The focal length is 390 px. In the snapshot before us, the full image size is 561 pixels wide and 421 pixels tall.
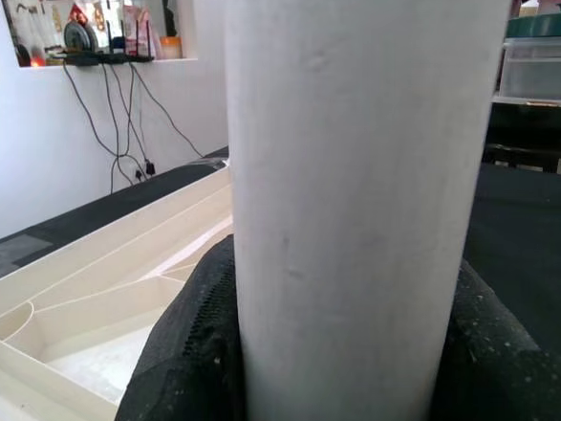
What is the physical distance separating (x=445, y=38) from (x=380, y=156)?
0.69 inches

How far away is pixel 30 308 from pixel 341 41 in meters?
0.31

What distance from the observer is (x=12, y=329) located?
0.883 feet

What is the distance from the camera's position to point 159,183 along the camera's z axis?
549 mm

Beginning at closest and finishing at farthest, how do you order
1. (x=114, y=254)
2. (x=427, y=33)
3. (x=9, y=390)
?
(x=427, y=33) < (x=9, y=390) < (x=114, y=254)

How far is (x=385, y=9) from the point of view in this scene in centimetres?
4.8

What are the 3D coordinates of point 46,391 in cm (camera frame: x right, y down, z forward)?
(-13.1, 10.2, 22.5)

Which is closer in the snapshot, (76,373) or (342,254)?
(342,254)

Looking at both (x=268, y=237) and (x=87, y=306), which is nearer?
(x=268, y=237)

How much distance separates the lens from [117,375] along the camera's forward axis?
254 mm

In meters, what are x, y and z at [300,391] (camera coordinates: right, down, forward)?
(0.003, 0.027, 0.058)

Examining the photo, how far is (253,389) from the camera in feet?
0.21

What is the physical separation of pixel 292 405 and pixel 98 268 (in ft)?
1.06

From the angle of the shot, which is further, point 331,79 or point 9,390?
point 9,390

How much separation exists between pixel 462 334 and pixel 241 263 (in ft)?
0.12

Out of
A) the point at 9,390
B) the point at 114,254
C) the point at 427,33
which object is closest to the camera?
the point at 427,33

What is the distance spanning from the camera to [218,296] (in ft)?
0.22

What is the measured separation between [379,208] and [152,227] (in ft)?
1.23

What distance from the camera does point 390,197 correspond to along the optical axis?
0.174 feet

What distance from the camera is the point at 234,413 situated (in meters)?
0.06

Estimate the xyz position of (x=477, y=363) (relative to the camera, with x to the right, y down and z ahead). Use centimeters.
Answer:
(2.9, 2.2, 5.6)

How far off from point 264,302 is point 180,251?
1.081 ft

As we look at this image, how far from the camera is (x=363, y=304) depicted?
0.05m
